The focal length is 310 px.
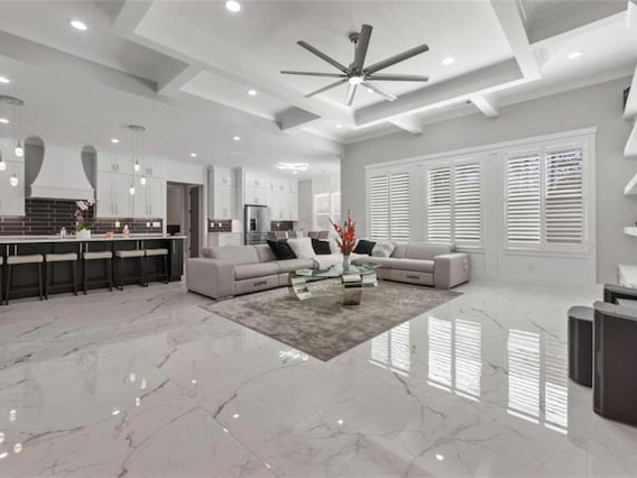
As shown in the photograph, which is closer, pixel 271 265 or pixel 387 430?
pixel 387 430

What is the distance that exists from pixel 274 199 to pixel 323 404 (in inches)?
357

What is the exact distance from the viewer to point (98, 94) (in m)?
4.19

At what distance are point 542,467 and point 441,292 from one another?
369 centimetres

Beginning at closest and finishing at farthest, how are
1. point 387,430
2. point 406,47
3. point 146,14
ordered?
point 387,430, point 146,14, point 406,47

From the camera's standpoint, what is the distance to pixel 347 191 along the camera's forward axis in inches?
311

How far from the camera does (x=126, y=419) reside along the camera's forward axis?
1.72m

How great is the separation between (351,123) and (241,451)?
5.49 metres

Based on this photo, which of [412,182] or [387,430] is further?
[412,182]

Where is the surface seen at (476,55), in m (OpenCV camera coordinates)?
(2.01, -2.33, 3.82)

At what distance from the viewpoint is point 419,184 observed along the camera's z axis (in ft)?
21.2

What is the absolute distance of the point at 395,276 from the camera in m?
5.68

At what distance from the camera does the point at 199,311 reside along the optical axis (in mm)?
3949

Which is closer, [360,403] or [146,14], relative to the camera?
[360,403]

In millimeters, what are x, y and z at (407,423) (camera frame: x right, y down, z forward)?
(477, 981, 1610)

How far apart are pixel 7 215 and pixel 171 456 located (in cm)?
731

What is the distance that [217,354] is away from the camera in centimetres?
260

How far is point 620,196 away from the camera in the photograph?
14.0 feet

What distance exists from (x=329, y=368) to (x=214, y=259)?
3154mm

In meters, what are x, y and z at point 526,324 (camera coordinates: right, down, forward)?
(2.22, 0.92, 3.18)

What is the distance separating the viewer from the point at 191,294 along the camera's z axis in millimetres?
4988

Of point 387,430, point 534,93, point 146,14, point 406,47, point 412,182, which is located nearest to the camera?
point 387,430

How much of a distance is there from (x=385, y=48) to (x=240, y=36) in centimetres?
168
